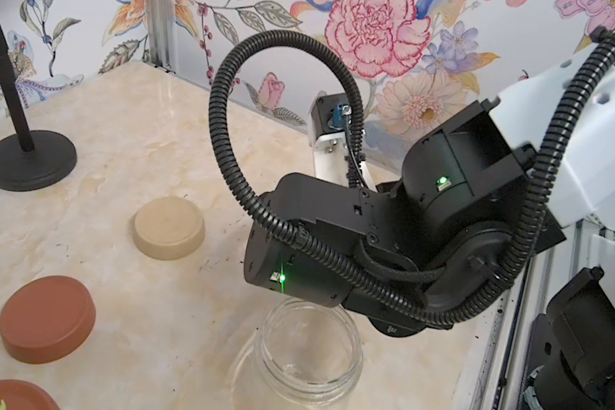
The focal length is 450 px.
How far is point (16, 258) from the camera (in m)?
0.491
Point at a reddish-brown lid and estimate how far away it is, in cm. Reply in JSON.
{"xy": [48, 311], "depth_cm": 42.7}
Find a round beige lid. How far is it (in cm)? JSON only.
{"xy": [167, 226], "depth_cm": 52.5}
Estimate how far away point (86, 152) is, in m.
0.634
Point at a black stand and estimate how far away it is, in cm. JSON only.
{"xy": [30, 159], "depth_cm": 58.7}
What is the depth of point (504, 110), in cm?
22.6
